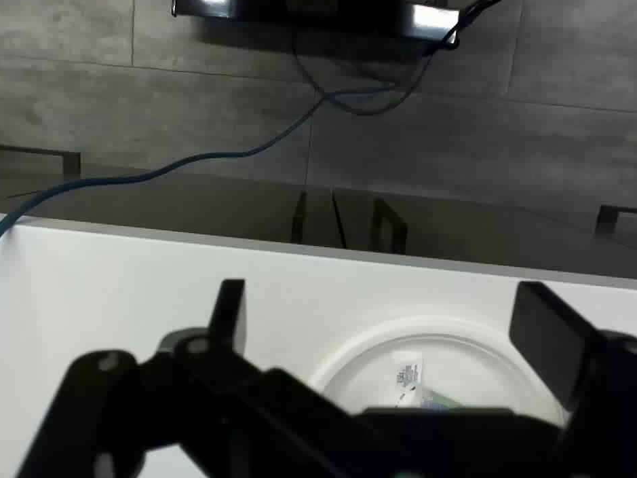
Between the spot at pixel (323, 258) and the spot at pixel (91, 170), the one that lies farther from the camera is the spot at pixel (91, 170).
Of the spot at pixel (83, 116) and the spot at pixel (243, 457), the one in front from the camera's view is the spot at pixel (243, 457).
The camera is separated from the spot at pixel (320, 187) by 1257mm.
The range from the camera to the spot at pixel (0, 236) is 399mm.
